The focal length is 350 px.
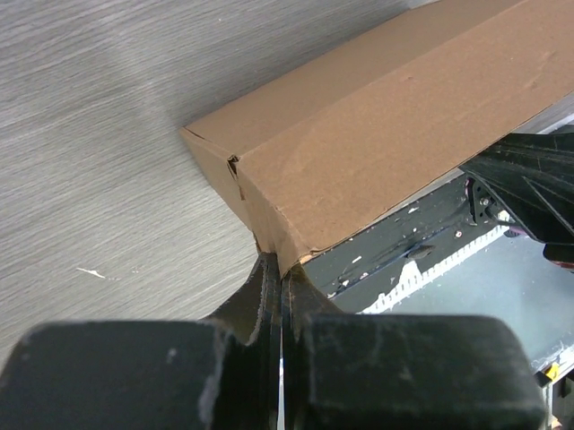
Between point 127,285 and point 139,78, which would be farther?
point 127,285

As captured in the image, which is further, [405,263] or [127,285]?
[405,263]

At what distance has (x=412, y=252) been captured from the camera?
448 mm

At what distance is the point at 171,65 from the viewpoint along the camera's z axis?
0.282 metres

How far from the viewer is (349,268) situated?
0.424 m

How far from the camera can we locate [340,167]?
0.430ft

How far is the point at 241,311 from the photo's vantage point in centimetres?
8.4

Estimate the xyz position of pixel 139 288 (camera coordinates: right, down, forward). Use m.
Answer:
(-0.139, 0.067, 0.329)

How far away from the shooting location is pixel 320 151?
13.6cm

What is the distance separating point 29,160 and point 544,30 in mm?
338

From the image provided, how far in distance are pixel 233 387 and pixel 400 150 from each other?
11.5 cm

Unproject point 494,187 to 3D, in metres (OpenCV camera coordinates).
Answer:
(0.112, -0.016, 0.189)

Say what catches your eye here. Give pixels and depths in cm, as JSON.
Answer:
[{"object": "box", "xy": [386, 134], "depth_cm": 13.9}]

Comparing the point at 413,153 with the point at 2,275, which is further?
the point at 2,275

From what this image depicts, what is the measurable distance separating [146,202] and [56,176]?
7.0 centimetres

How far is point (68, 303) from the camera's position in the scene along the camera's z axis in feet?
1.011

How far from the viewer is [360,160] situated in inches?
5.21

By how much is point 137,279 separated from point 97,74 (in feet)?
0.583
